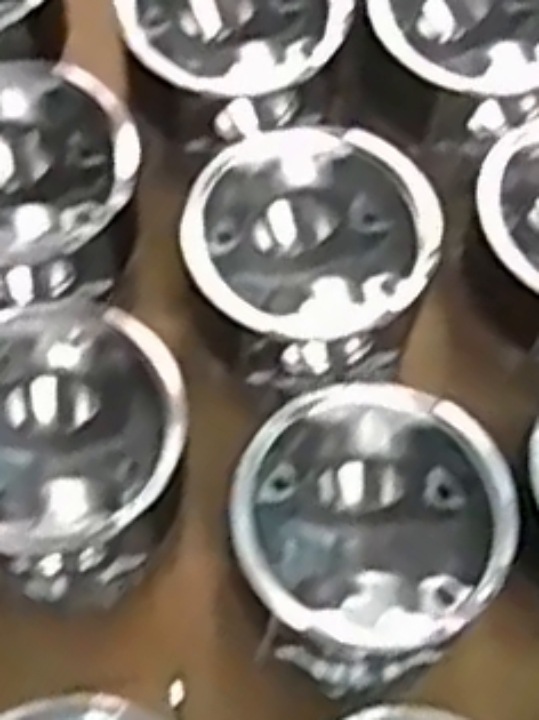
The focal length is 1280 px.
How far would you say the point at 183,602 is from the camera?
59.0cm

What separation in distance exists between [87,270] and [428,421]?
7.24 inches

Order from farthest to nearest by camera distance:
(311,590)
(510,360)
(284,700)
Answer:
(510,360) > (284,700) > (311,590)

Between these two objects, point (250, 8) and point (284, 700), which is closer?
point (284, 700)

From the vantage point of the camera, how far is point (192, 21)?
0.67 m

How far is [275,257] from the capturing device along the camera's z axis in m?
0.62

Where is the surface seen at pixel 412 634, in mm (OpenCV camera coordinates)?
(55, 106, 499)

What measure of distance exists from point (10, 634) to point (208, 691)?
93 millimetres

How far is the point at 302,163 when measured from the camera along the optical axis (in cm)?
60.6

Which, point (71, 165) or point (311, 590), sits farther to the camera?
point (71, 165)

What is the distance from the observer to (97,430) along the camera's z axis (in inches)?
22.62

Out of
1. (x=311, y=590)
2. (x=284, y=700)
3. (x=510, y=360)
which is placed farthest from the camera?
(x=510, y=360)

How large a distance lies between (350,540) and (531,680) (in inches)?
4.47

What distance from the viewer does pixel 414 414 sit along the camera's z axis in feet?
1.78

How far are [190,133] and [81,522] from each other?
224 millimetres

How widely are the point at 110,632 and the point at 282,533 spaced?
93 millimetres

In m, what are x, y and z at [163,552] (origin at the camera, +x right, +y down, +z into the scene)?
(-0.049, 0.089, 0.595)

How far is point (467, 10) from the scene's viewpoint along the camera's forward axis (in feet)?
2.27

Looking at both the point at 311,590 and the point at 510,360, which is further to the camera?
the point at 510,360

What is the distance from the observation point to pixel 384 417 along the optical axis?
543mm

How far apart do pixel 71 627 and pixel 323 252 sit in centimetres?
21.2

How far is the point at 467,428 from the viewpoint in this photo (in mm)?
531

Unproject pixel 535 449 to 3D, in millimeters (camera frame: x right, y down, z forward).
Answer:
(113, 38, 546)
